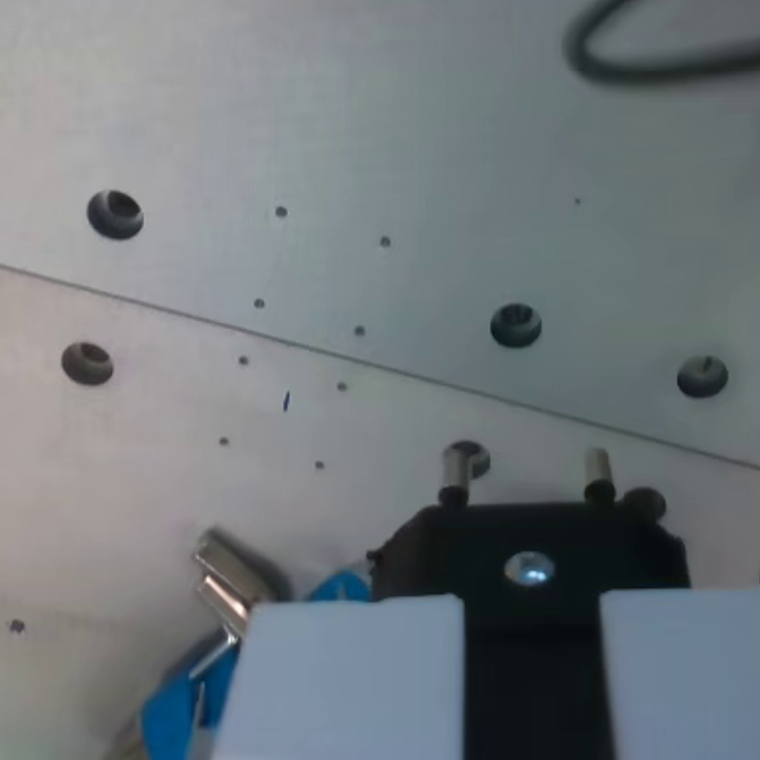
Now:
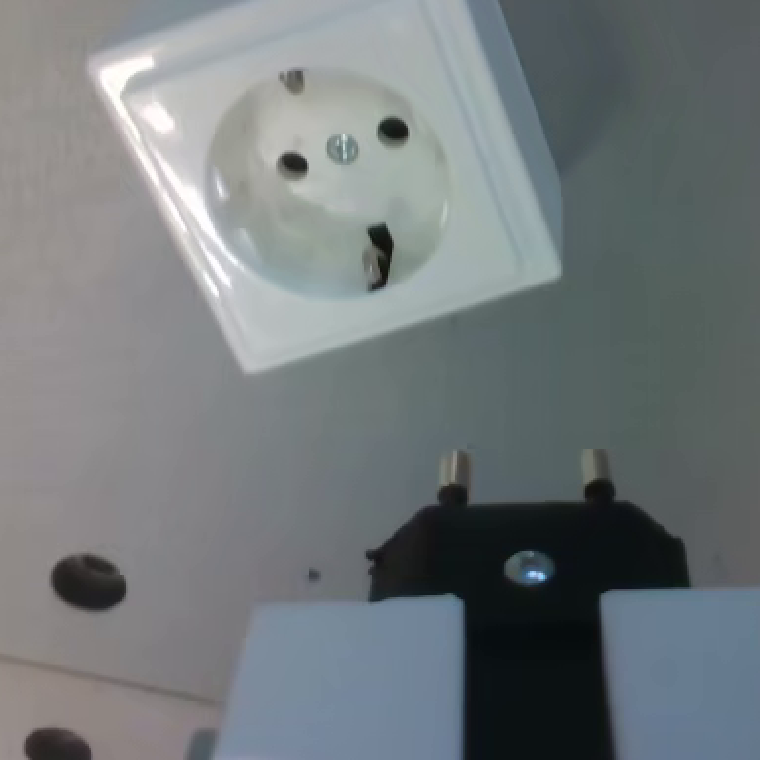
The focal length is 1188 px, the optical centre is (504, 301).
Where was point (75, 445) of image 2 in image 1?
[107, 97]
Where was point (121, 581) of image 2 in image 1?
[139, 218]
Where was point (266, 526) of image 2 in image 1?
[246, 170]
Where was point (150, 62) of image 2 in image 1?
out of view
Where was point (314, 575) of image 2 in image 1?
[280, 213]
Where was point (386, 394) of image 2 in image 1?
[333, 61]
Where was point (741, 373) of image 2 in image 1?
[588, 49]
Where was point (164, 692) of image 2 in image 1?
[168, 312]
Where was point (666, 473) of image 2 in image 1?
[537, 132]
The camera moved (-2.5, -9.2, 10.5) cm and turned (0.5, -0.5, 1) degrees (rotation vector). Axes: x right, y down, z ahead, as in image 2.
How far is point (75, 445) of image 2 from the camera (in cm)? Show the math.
Match in image 1: (107, 97)
Lens distortion: small
Without the rotation = (107, 97) rotated by (-0.5, 0.5, -1) degrees = (116, 115)
Parallax in y = 115 - 445 = -330 px
Pixels from centre = 115 - 301 = -186 px
Depth = (focal length × move down - pixels from centre × move ahead) / parallax = (1188 × (-9.2) - (-186) × 10.5) / (-330) = (-10929.6 - (-1953)) / (-330) = -8976.6 / (-330) = 27.2 cm
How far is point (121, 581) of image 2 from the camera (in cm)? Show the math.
Match in image 1: (139, 218)
Lens distortion: small
Without the rotation = (139, 218) rotated by (-0.5, 0.5, -1) degrees = (149, 235)
Parallax in y = 235 - 581 = -346 px
Pixels from centre = 235 - 301 = -66 px
Depth = (focal length × move down - pixels from centre × move ahead) / parallax = (1188 × (-9.2) - (-66) × 10.5) / (-346) = (-10929.6 - (-693)) / (-346) = -10236.6 / (-346) = 29.6 cm
